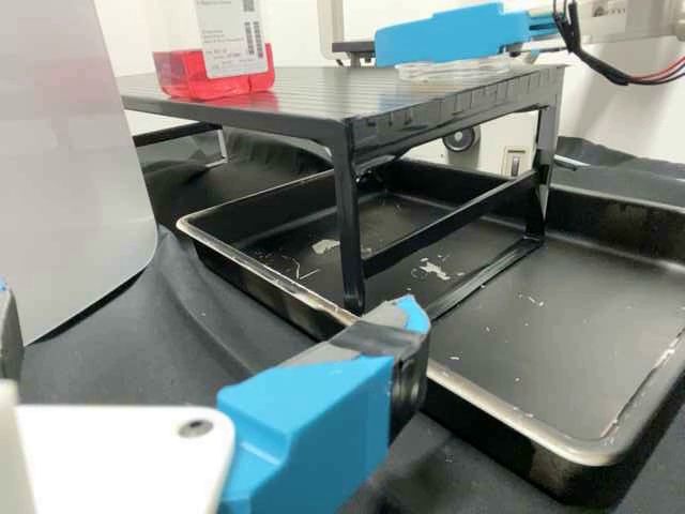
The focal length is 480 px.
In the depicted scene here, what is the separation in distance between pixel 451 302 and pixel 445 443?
12.6 centimetres

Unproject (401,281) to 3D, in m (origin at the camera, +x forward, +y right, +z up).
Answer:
(0.374, 0.049, -0.017)

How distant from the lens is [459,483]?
0.203m

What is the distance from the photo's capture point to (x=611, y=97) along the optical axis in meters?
0.648

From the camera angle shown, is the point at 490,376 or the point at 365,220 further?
the point at 365,220

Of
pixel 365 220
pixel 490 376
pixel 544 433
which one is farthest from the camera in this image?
pixel 365 220

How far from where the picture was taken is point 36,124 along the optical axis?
1.029 ft

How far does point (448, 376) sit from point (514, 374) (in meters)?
0.081

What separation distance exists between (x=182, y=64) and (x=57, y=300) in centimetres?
18.5

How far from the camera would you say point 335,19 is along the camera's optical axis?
0.590m

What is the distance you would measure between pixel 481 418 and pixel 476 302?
148 mm

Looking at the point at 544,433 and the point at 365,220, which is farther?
the point at 365,220

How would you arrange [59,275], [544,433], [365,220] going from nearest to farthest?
[544,433] < [59,275] < [365,220]

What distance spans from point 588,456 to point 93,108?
36.4 cm

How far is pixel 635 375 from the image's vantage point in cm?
26.2

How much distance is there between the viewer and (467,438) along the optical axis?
21.5 centimetres

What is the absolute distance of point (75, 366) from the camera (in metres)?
0.303

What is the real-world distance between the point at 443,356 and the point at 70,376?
0.743 ft

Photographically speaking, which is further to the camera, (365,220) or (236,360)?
(365,220)

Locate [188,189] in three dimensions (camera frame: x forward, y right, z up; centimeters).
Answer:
(63.4, -19.9, 9.2)

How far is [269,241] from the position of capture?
1.524ft

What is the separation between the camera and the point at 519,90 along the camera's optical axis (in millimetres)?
325

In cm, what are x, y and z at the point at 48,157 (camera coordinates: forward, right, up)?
(32.3, -19.4, 6.7)
